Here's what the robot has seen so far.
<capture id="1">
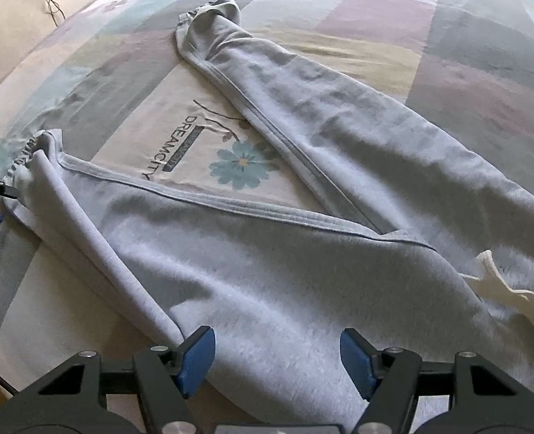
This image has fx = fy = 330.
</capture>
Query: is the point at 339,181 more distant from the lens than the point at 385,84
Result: no
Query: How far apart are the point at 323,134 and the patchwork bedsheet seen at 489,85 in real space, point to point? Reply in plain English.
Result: As the crow flies, the point at 323,134 to the patchwork bedsheet seen at 489,85 is 25.5cm.
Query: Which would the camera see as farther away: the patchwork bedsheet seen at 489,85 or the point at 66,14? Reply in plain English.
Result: Of the patchwork bedsheet seen at 489,85 and the point at 66,14, the more remote from the camera is the point at 66,14.
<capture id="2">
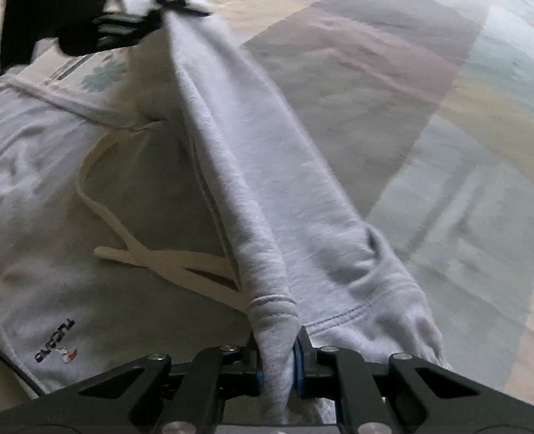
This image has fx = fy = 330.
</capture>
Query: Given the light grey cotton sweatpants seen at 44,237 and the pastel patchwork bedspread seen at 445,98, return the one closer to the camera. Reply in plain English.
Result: Out of the light grey cotton sweatpants seen at 44,237 and the pastel patchwork bedspread seen at 445,98, closest to the camera is the light grey cotton sweatpants.
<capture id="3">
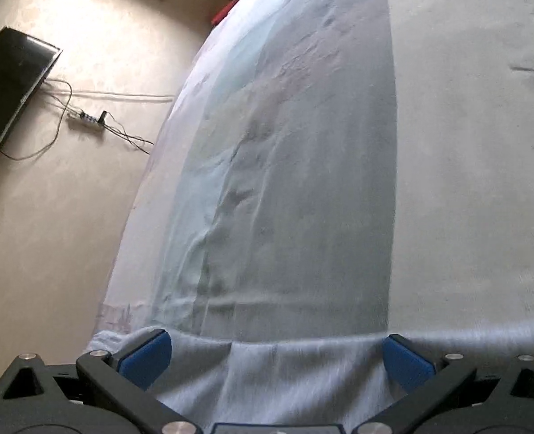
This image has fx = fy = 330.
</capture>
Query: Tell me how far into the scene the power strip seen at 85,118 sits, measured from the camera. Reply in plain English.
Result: The distance between the lens and the power strip seen at 85,118 is 138.3cm.
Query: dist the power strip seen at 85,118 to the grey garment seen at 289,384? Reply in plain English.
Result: A string stretched from the power strip seen at 85,118 to the grey garment seen at 289,384 would measure 161.1cm.
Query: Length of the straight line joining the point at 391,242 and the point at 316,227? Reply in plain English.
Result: As the crow flies, the point at 391,242 to the point at 316,227 is 6.3cm.
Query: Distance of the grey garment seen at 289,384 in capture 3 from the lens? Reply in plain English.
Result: Seen from the camera, the grey garment seen at 289,384 in capture 3 lies at a depth of 17.3cm.
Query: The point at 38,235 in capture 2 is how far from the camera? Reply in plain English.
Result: The camera's distance to the point at 38,235 in capture 2 comes out to 26.0cm.
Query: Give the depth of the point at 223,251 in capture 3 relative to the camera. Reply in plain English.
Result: Seen from the camera, the point at 223,251 in capture 3 lies at a depth of 31.7cm.
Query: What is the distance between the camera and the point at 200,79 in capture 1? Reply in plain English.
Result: The point at 200,79 in capture 1 has a depth from the camera of 43.4cm.
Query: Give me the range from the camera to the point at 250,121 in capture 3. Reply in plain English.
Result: The depth at the point at 250,121 in capture 3 is 39.0cm.
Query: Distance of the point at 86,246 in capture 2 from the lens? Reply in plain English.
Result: The point at 86,246 in capture 2 is at a depth of 25.1cm.
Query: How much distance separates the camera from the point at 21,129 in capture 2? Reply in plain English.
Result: The photo places the point at 21,129 in capture 2 at a depth of 34.3cm.
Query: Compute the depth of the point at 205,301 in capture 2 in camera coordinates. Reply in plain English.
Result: Along the camera's viewing axis, the point at 205,301 in capture 2 is 22.6cm out.
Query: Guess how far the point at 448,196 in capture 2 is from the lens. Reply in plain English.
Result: Along the camera's viewing axis, the point at 448,196 in capture 2 is 27.7cm out.
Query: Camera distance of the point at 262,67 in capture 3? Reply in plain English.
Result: From the lens, the point at 262,67 in capture 3 is about 44.9cm away.
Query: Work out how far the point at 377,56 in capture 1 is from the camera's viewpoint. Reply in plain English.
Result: In camera coordinates, the point at 377,56 in capture 1 has a depth of 40.2cm.
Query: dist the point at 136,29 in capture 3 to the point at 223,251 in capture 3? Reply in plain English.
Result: The distance of the point at 136,29 in capture 3 from the point at 223,251 in capture 3 is about 197.1cm.
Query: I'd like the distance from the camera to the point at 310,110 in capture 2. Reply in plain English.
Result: The distance between the lens and the point at 310,110 in capture 2 is 32.9cm.
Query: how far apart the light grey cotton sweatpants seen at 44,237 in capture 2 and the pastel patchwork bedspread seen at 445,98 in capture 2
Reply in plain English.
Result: The segment joining the light grey cotton sweatpants seen at 44,237 in capture 2 and the pastel patchwork bedspread seen at 445,98 in capture 2 has a length of 46.0cm.
